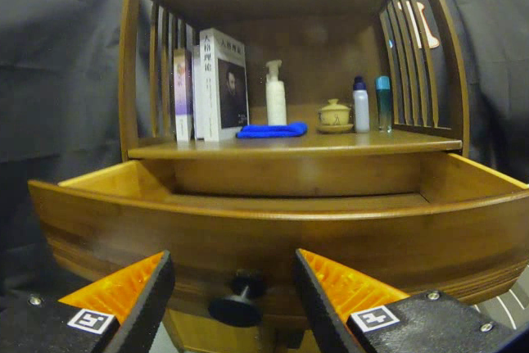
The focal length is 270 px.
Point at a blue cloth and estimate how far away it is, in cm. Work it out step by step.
Pixel: (271, 129)
Opposite edges: (237, 133), (307, 129)
Apparent size = √((307 - 237)² + (133 - 129)²) = 70 px
Physical size ≈ 14.4 cm
Depth = focal length · physical size / apparent size = 270 · 14.4 / 70 = 55.5 cm
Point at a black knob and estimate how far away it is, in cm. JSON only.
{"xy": [236, 305], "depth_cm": 16.3}
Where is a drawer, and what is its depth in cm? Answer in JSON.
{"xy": [289, 230], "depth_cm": 16.5}
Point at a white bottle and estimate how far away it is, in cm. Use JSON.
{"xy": [275, 96], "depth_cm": 58.0}
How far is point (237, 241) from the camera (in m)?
0.179
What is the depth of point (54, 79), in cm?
81.6
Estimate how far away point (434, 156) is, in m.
0.326
